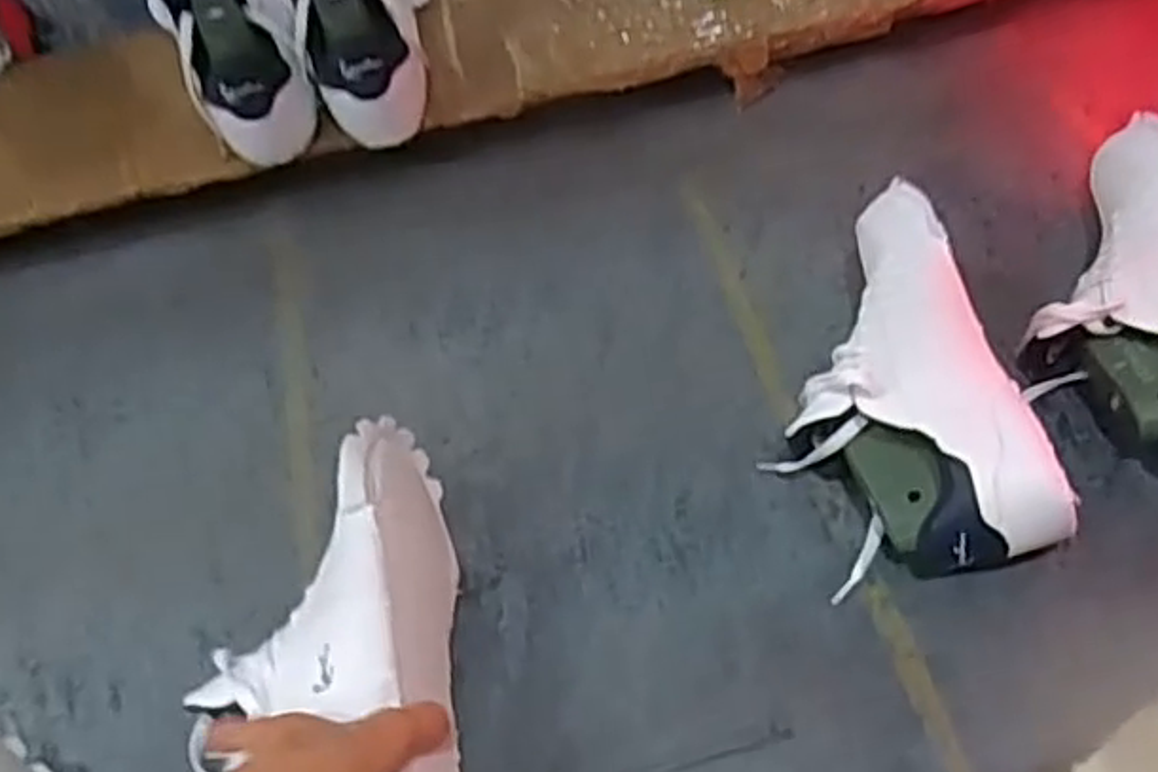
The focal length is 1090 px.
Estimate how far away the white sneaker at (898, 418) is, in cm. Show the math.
Edges: (881, 190), (1059, 545)
True size parallel to the image plane ≈ 24.8 cm
Apparent size = √((1059 - 881)² + (545 - 190)²) = 397 px
Depth = focal length × true size / apparent size = 1090 × 24.8 / 397 = 68.1 cm
